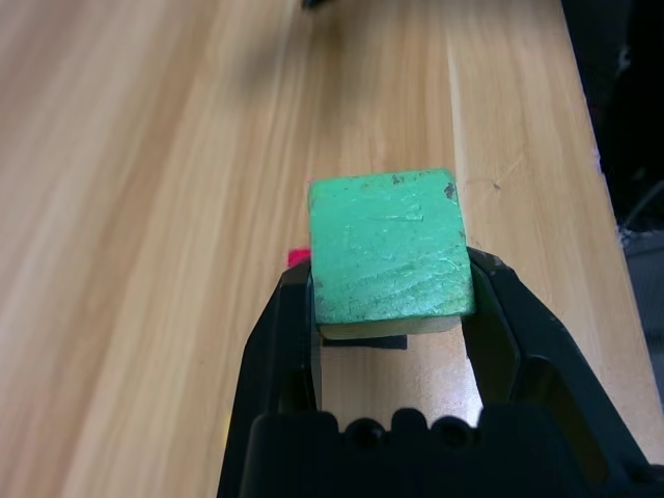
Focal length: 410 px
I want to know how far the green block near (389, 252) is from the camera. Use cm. 11.6 centimeters
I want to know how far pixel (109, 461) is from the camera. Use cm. 22.7 centimeters
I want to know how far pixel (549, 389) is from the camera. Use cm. 8.2 centimeters
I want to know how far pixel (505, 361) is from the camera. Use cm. 8.9 centimeters
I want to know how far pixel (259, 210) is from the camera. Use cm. 28.8 centimeters
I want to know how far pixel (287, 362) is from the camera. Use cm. 8.6 centimeters
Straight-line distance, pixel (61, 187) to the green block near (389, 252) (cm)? 31.7 centimeters
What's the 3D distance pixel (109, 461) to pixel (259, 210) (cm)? 17.5 centimeters
